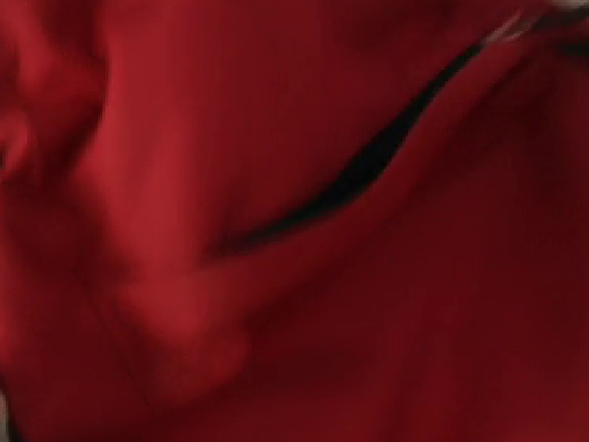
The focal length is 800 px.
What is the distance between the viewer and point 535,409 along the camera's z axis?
0.27 metres

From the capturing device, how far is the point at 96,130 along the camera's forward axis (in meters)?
0.21

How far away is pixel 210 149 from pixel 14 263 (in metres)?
0.06

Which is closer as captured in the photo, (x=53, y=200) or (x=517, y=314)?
(x=53, y=200)

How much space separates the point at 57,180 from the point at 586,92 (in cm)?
21.3

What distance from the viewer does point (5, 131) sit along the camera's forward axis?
0.21 m

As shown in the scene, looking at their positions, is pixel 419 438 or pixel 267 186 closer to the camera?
pixel 267 186

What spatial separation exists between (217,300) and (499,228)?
138 mm

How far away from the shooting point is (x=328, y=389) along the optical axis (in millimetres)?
280

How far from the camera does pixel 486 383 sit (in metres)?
0.28

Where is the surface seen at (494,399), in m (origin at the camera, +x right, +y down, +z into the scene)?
(0.073, 0.064, 0.281)

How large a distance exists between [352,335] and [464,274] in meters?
0.05

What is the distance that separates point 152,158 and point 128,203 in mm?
17

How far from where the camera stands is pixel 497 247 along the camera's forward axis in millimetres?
305

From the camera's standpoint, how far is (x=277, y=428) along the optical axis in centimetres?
27.2

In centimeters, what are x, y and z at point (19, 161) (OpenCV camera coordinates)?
(-7.4, -1.6, 20.7)

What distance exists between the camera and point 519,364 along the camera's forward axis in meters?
0.28

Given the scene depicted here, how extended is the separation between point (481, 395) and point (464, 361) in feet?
0.05

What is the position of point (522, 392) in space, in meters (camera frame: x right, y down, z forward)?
(0.083, 0.062, 0.278)

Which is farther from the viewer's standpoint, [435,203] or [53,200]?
[435,203]

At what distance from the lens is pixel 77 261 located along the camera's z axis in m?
0.22
